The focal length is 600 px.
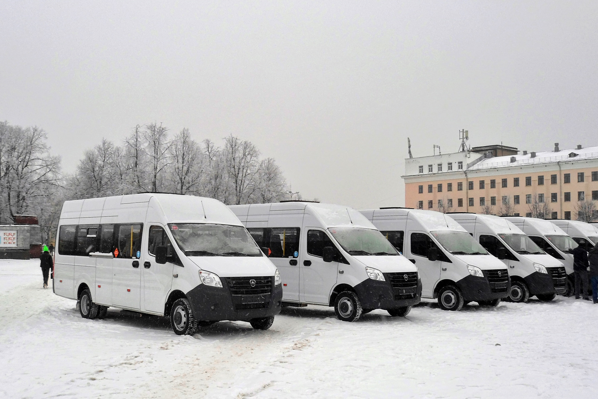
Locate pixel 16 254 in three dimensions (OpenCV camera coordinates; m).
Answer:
(-21.50, 4.16, 45.93)

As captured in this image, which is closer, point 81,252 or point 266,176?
point 81,252

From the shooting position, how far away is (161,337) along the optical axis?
10821mm

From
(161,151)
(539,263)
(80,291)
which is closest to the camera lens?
(80,291)

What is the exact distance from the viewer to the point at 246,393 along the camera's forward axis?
679 centimetres

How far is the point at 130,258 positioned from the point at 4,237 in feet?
124

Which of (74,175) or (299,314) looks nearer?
(299,314)

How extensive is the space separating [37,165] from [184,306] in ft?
192

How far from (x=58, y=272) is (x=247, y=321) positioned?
5.74 m

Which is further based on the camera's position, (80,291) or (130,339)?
(80,291)

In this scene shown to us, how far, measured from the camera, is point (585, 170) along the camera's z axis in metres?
78.7

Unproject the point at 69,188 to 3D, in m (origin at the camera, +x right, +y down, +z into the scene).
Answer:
(-23.88, -1.13, 62.72)

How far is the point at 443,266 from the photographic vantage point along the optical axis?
15796mm

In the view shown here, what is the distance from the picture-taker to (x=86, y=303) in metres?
14.0

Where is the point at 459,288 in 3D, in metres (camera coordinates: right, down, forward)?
(4.13, 2.30, 15.48)

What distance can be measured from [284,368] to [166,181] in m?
49.4

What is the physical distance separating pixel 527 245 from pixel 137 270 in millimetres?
12354

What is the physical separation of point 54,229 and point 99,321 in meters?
47.6

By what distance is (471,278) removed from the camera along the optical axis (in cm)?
1532

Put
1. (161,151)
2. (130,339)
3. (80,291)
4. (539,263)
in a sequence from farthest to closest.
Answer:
(161,151) > (539,263) > (80,291) > (130,339)

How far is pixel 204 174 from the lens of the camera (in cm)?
5648

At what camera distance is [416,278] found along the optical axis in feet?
44.6

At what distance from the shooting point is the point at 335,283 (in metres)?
13.4
